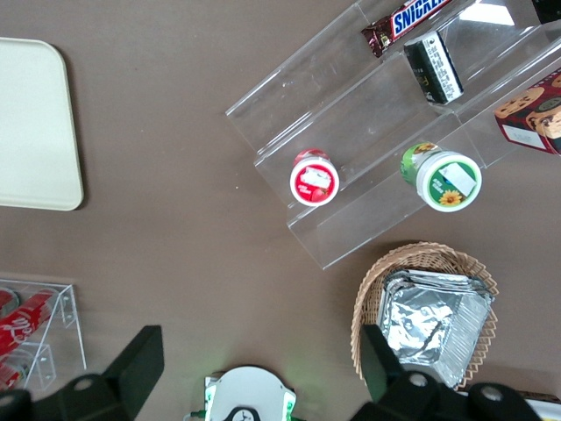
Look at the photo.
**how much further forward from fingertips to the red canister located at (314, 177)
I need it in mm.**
around 242 millimeters

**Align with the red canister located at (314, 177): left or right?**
right

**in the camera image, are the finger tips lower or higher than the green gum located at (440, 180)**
lower

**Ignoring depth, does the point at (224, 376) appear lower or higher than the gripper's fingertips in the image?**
lower

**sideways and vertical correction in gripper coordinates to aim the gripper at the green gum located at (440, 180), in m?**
right by 0.153 meters / up by 0.061 meters

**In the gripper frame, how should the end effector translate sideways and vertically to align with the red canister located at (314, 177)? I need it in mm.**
right by 42 millimeters / up by 61 millimeters

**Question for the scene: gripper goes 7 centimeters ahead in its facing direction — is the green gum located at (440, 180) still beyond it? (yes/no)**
yes

